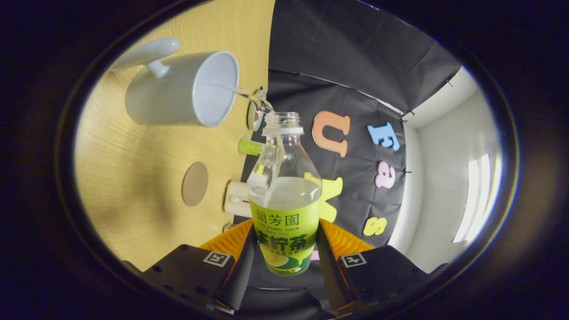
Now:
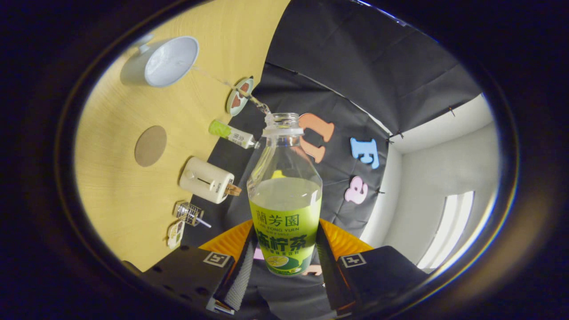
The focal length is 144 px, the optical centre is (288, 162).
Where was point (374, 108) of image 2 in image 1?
[379, 92]
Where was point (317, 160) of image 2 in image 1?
[342, 154]
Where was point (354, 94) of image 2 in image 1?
[358, 83]
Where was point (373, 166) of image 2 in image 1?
[394, 148]
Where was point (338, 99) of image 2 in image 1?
[345, 90]
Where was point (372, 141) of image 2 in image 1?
[388, 124]
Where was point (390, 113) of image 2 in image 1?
[396, 93]
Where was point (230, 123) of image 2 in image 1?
[253, 138]
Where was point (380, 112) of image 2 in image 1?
[387, 95]
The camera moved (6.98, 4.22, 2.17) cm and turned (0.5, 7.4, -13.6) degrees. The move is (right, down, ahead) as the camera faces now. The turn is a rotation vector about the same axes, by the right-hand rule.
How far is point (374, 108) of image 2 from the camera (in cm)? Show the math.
Match in image 1: (379, 92)
Lens distortion: too large to triangulate
Depth by eye ≈ 96.2 cm
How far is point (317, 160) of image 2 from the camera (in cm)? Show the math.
Match in image 1: (342, 154)
Lens distortion: small
Without the rotation = (342, 154) rotated by (-0.5, -7.4, 13.6) degrees = (322, 166)
Disparity in y = 166 - 160 = 6 px, too small to triangulate
Depth by eye ≈ 89.3 cm
